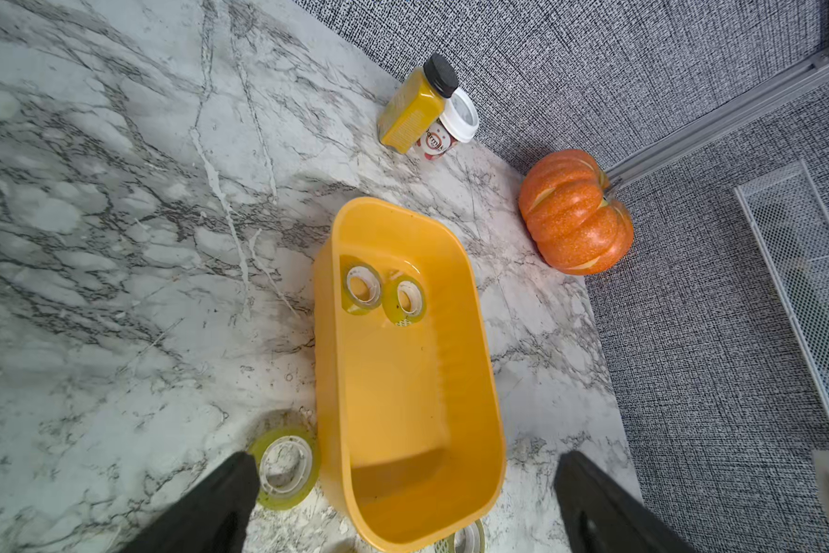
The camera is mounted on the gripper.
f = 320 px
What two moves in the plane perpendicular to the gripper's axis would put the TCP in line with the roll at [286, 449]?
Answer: The in-plane displacement from the gripper axis to the roll at [286, 449] amounts to 3.2 in left and 4.2 in down.
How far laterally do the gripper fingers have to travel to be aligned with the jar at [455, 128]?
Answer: 2.6 in right to line up with the jar at [455, 128].
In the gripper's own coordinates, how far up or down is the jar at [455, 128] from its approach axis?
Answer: The TCP, moving up or down in gripper coordinates to center on the jar at [455, 128], needs to go 3.0 in up.
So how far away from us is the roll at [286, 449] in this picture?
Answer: Depth: 8.7 in.
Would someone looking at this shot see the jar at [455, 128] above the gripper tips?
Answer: Yes.
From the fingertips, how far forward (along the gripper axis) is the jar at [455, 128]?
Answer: Around 14.4 in forward.
